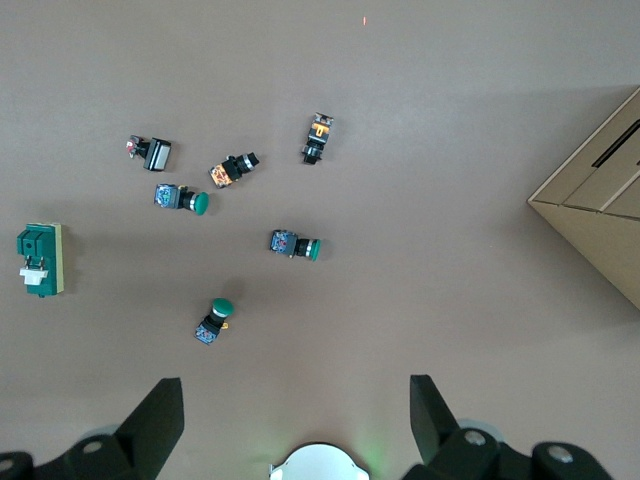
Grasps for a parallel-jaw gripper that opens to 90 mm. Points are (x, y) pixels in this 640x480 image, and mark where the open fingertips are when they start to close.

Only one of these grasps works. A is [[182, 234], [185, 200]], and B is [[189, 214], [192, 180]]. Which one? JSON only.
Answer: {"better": "B", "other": "finger_hits_object"}

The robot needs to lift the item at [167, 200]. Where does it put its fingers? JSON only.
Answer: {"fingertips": [[182, 214], [187, 181]]}

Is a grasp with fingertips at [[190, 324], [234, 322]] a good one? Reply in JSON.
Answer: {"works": true}

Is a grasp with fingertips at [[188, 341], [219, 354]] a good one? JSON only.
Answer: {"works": false, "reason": "misses"}

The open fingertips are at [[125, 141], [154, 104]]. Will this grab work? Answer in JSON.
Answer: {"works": false, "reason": "slips"}

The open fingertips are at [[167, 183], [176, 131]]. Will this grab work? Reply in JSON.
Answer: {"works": false, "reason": "slips"}

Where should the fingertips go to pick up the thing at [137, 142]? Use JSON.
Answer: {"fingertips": [[149, 179], [157, 127]]}

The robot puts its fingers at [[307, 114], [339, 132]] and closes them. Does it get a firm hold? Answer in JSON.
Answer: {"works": true}

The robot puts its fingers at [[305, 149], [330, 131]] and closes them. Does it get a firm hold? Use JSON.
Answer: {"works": false, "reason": "too_narrow"}

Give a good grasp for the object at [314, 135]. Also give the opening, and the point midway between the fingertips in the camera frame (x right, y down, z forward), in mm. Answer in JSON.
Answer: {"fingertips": [[302, 135], [332, 145]], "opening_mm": 49, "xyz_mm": [-8, -159, 612]}

